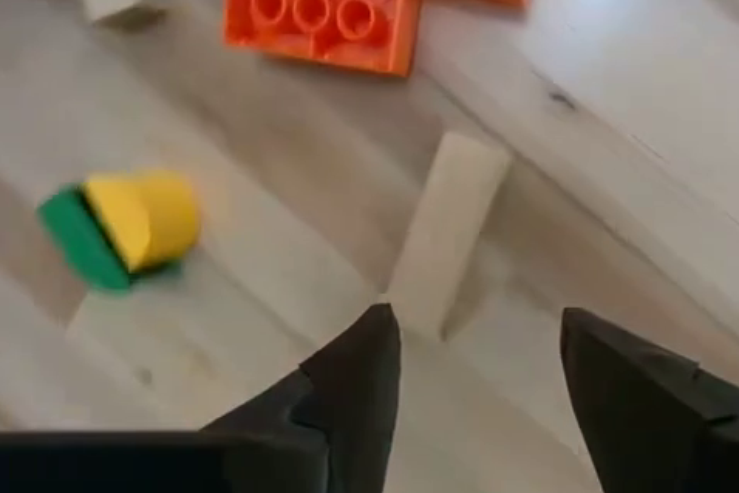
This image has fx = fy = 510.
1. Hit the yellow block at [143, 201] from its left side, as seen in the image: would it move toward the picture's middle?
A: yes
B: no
A
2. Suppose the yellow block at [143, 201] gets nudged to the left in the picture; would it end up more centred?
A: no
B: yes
A
